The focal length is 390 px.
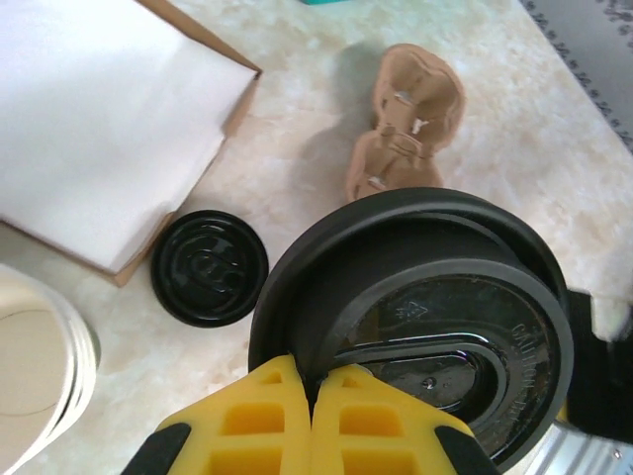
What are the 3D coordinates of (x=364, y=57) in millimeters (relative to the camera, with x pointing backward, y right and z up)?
(-443, 62, 209)

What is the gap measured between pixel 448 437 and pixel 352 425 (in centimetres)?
1.9

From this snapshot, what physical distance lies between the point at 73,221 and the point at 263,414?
0.828 feet

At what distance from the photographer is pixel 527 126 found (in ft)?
1.675

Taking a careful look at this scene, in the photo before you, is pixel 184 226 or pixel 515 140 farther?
pixel 515 140

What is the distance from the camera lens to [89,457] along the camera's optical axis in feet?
0.897

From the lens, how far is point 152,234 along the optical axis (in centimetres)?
27.9

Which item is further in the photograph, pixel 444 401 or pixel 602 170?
pixel 602 170

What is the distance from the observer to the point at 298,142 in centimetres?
38.9

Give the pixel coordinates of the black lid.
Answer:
[425,298]

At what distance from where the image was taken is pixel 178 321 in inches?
12.35

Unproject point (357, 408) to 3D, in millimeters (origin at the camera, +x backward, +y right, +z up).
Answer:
(-72, 9, -31)

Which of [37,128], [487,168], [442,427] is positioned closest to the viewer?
[442,427]

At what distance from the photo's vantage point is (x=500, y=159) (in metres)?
0.479

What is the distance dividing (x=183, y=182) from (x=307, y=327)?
0.246m

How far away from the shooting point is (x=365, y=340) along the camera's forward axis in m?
0.086

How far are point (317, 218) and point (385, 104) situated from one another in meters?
0.162

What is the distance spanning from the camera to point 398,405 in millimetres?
71
